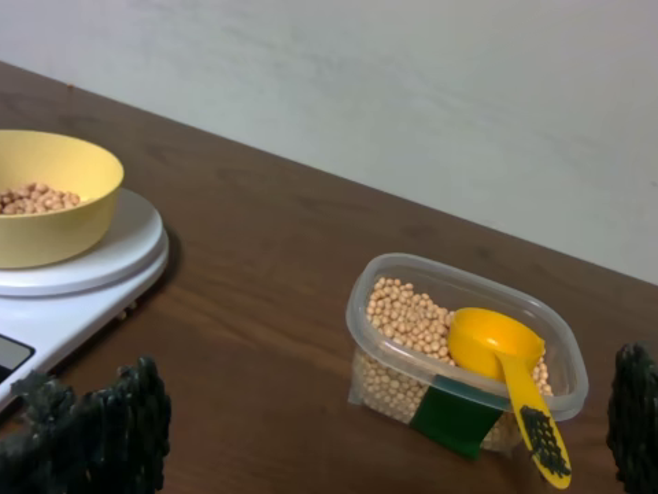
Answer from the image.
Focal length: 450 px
1. Which way is the white scale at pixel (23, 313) from the gripper, left or right?
left
2. is the gripper right of the yellow scoop
no
3. How far must you still advance to be level with the white scale? In mm, please. Number only.
148
